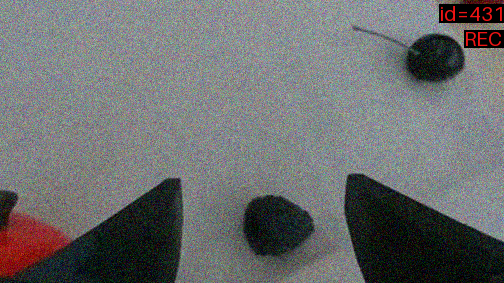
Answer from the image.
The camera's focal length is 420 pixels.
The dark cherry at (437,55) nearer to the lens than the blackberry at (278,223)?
no
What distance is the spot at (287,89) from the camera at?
That's 7.8 inches.
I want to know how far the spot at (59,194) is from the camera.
Roughly 6.2 inches.
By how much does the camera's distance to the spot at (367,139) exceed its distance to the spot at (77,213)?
By about 1.6 inches.
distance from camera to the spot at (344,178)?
The camera is 7.5 inches from the spot at (344,178).
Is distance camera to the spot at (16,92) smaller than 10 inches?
yes
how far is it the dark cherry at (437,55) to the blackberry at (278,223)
It comes to 4.5 inches.
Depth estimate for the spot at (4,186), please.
Roughly 6.1 inches from the viewpoint.
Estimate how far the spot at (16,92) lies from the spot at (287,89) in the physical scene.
4.7 inches
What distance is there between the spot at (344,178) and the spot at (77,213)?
Roughly 4.5 inches in a straight line.
